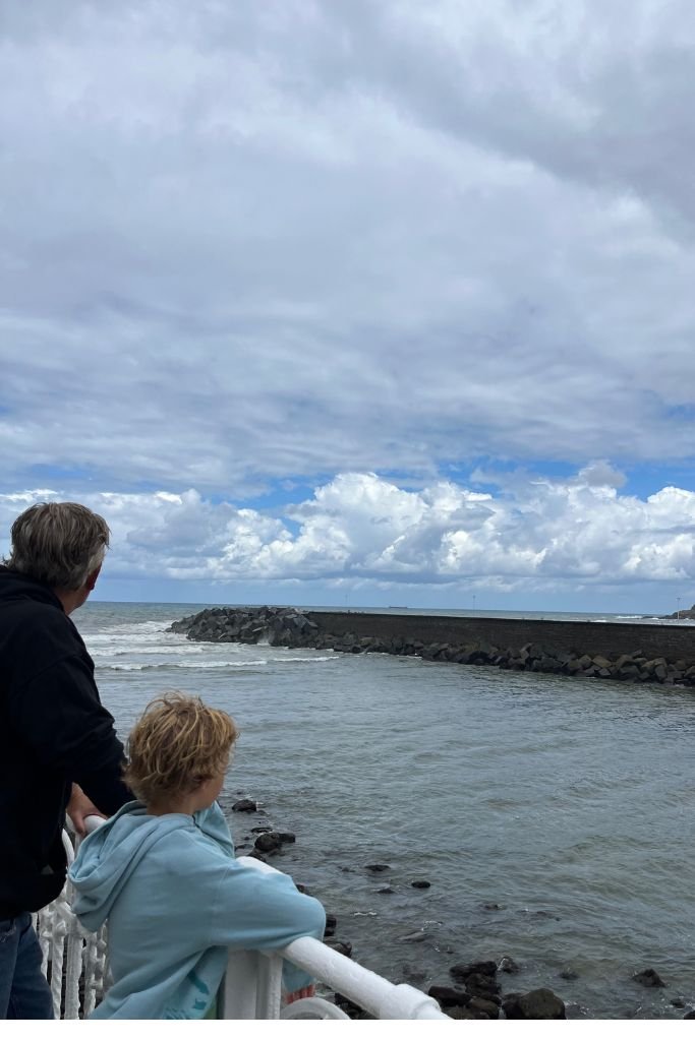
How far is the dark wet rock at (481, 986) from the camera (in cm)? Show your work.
Edge pixels: (464, 981), (501, 991)
True size ≈ 23.3 cm
Size in pixels = √((501 - 464)² + (991 - 981)²) = 38 px
Focal length ≈ 830 px
Depth = focal length · true size / size in pixels = 830 · 23.3 / 38 = 508.9 cm
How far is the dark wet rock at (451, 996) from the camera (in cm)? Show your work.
Edge pixels: (429, 995), (468, 996)
True size ≈ 23.5 cm
Size in pixels = √((468 - 429)² + (996 - 995)²) = 39 px
Depth = focal length · true size / size in pixels = 830 · 23.5 / 39 = 500.1 cm
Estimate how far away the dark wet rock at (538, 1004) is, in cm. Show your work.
Edge pixels: (501, 1005), (564, 1004)
True size ≈ 35.1 cm
Size in pixels = √((564 - 501)² + (1005 - 1004)²) = 63 px
Depth = focal length · true size / size in pixels = 830 · 35.1 / 63 = 462.4 cm
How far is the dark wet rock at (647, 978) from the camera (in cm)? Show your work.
Edge pixels: (632, 978), (664, 981)
True size ≈ 20.3 cm
Size in pixels = √((664 - 632)² + (981 - 978)²) = 32 px
Depth = focal length · true size / size in pixels = 830 · 20.3 / 32 = 526.5 cm
